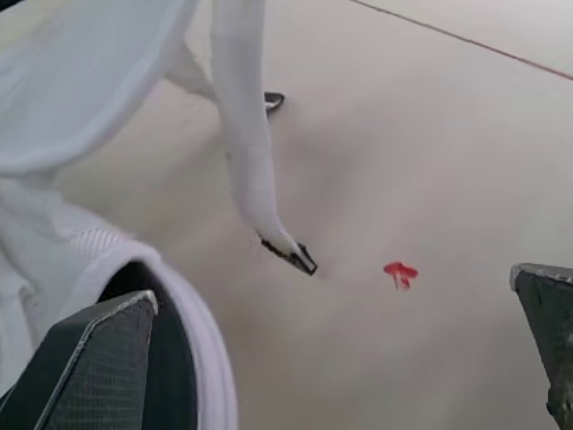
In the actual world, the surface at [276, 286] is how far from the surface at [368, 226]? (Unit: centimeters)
4 centimeters

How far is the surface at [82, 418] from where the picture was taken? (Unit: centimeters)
7 centimeters

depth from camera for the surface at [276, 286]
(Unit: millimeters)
190 millimeters

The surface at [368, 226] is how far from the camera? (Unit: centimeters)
20 centimeters

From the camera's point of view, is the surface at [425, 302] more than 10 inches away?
no

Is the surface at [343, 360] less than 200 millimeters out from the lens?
yes

